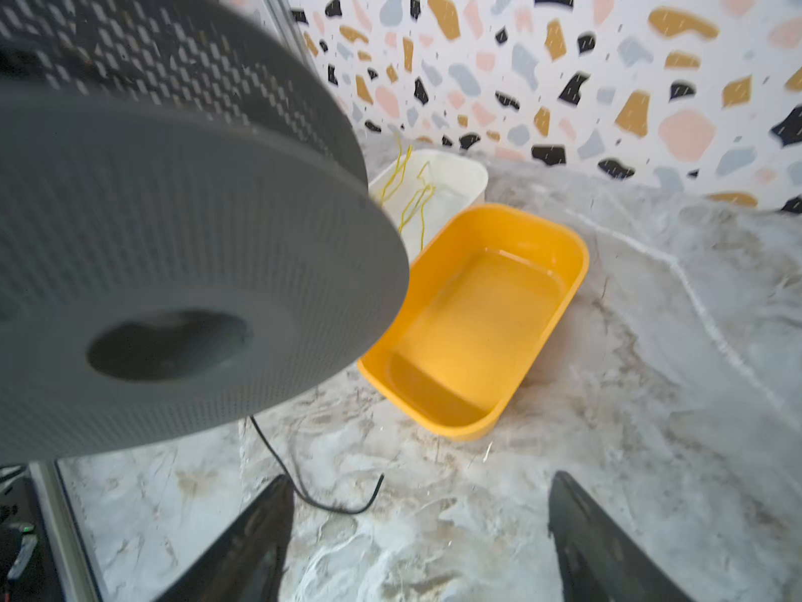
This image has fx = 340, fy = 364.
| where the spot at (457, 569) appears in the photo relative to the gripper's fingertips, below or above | below |
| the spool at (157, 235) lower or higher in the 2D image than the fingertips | higher |
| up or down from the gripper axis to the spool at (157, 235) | up |
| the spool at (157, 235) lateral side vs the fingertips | left |
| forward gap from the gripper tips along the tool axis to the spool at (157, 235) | 0.9 in |
